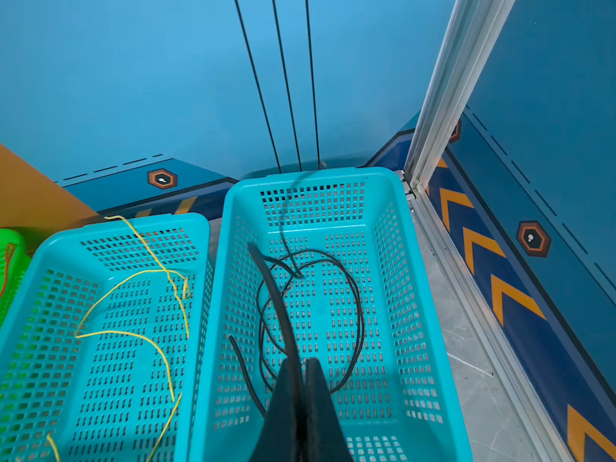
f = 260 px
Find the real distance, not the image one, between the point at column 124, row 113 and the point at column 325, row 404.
about 39.5 cm
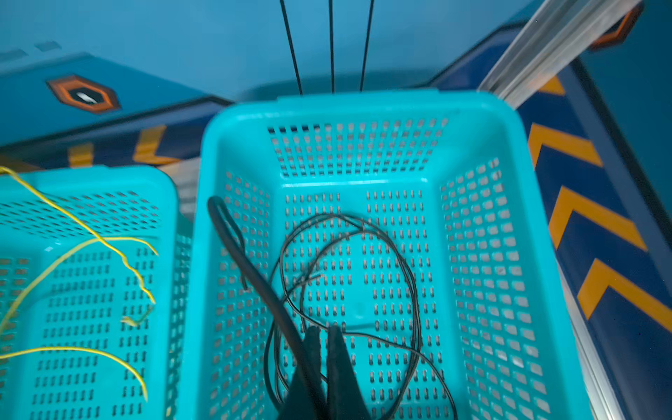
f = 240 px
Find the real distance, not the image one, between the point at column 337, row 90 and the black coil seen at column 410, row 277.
about 22.0 cm
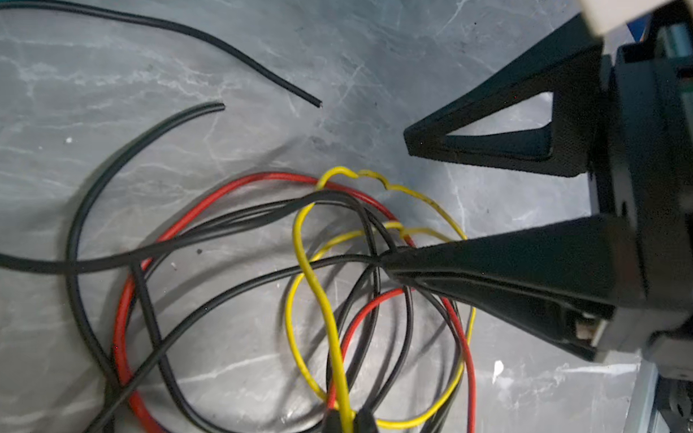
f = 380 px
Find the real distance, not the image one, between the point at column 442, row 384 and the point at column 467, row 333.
about 3.0 cm
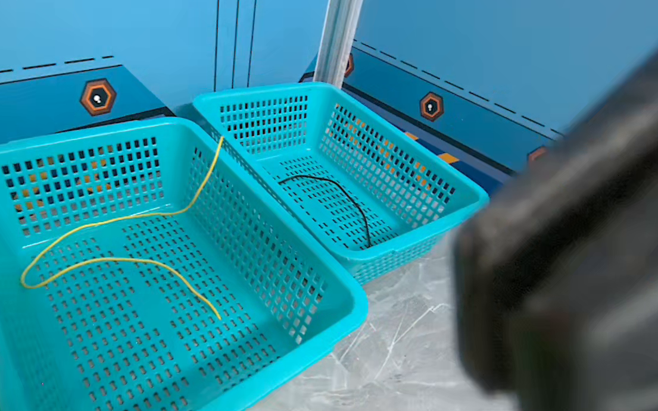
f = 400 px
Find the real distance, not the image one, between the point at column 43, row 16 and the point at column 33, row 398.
about 37.4 cm
